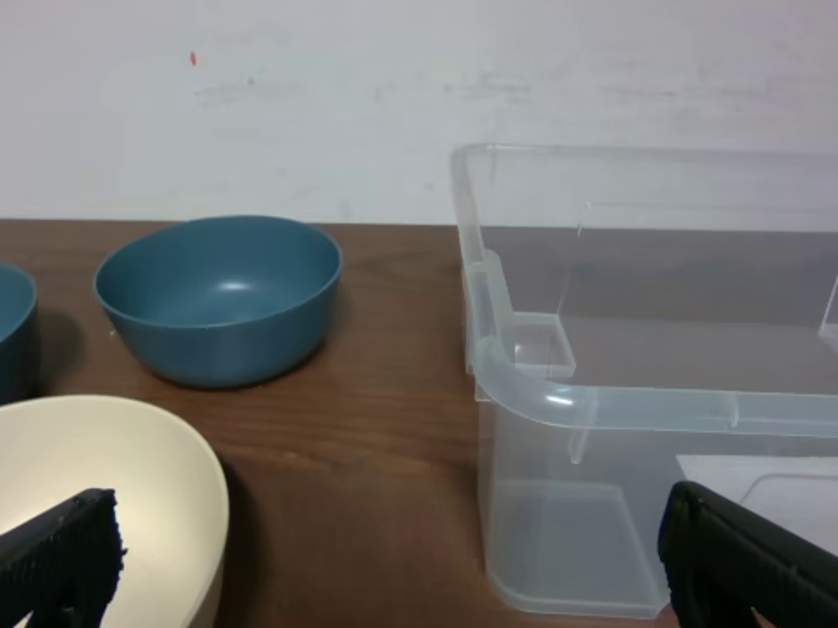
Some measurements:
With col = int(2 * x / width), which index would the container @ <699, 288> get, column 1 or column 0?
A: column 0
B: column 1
B: column 1
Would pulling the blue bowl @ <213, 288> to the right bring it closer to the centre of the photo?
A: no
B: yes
B: yes
